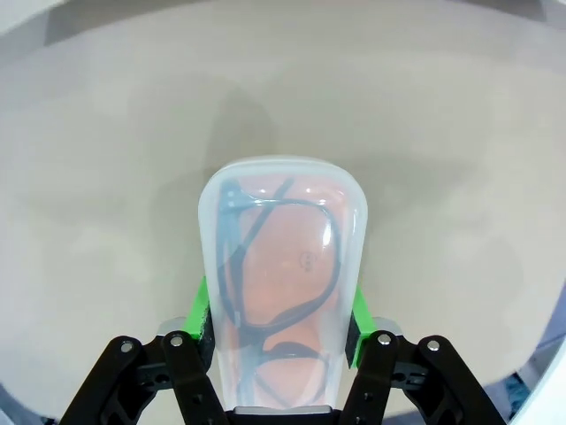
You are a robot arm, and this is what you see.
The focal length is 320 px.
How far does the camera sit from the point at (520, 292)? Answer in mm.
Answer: About 211 mm from the camera.
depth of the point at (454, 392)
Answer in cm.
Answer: Its depth is about 7.3 cm.
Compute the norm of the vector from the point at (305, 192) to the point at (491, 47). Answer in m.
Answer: Best guess: 0.144 m.
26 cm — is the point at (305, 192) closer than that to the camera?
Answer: Yes.
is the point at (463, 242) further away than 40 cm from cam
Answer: No.
